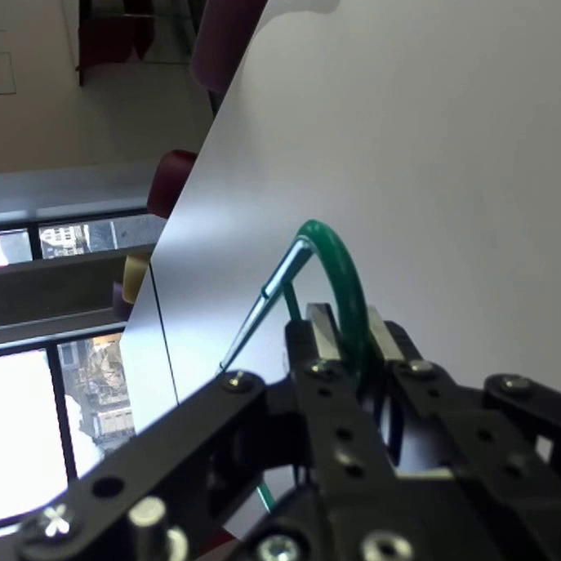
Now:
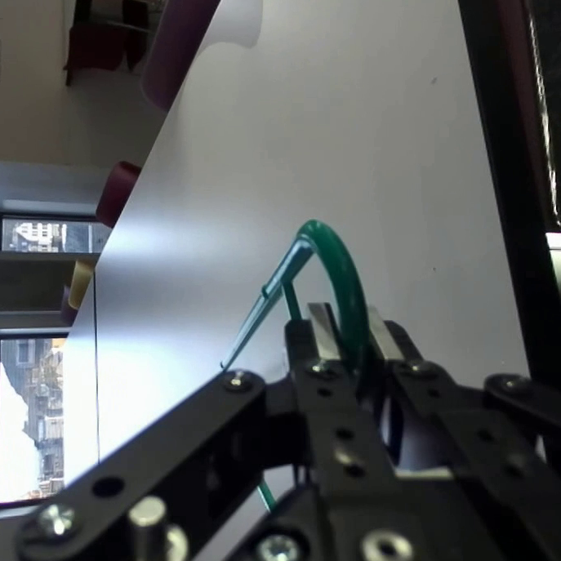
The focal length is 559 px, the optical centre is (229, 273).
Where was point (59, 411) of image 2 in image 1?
[118, 405]
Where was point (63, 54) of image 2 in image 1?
[73, 54]
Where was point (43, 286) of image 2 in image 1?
[88, 286]
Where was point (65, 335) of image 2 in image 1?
[121, 330]
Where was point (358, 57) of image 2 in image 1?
[479, 1]
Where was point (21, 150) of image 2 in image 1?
[48, 157]
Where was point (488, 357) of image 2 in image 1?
out of view
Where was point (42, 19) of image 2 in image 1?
[45, 23]
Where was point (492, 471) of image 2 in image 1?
on the gripper
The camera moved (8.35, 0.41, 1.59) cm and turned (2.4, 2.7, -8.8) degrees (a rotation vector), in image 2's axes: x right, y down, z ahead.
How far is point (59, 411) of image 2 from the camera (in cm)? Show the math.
Same point in image 1: (118, 405)
Lens distortion: small
With the camera's turn undone = (118, 405) rotated by (-2.4, -2.7, 8.8) degrees = (68, 410)
Shift in x = 68 − 59 = 9 px, too small to triangulate
Depth by eye ≈ 350.2 cm
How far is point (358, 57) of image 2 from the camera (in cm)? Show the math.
Same point in image 1: (479, 1)
Lens distortion: small
With the camera's turn undone = (479, 1) rotated by (-2.4, -2.7, 8.8) degrees = (479, 72)
Shift in x = 479 − 358 = 121 px
Pixels from centre = 479 − 229 = 250 px
Depth = (focal length × move right − pixels from centre × move ahead) ÷ shift = (559 × 8.35 − 250 × 1.59) ÷ 121 = (4667.65 − 397.5) ÷ 121 = 4270.15 ÷ 121 = 35.3 cm
